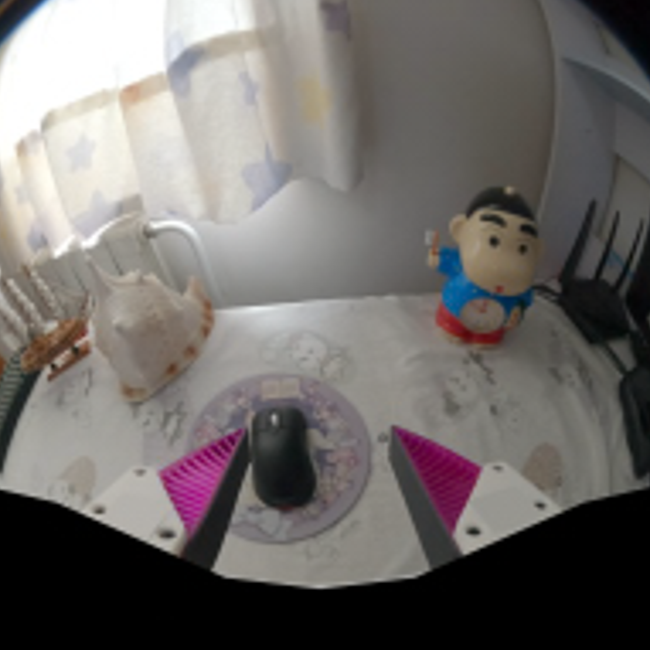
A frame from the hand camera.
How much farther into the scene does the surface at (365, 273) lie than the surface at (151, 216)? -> 240mm
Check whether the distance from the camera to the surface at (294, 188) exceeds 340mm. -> yes
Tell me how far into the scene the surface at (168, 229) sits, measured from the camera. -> 567mm
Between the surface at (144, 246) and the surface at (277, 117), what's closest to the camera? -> the surface at (277, 117)
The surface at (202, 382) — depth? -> 390mm
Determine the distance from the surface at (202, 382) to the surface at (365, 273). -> 514mm
